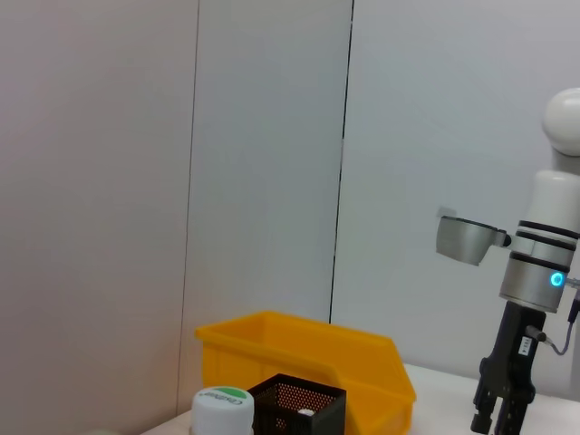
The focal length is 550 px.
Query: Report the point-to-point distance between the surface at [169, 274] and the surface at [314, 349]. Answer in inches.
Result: 7.9 inches
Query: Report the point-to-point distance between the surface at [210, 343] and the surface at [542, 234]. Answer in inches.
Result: 14.1 inches
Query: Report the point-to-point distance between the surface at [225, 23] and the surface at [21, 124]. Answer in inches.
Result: 12.6 inches
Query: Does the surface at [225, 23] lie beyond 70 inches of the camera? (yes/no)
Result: No
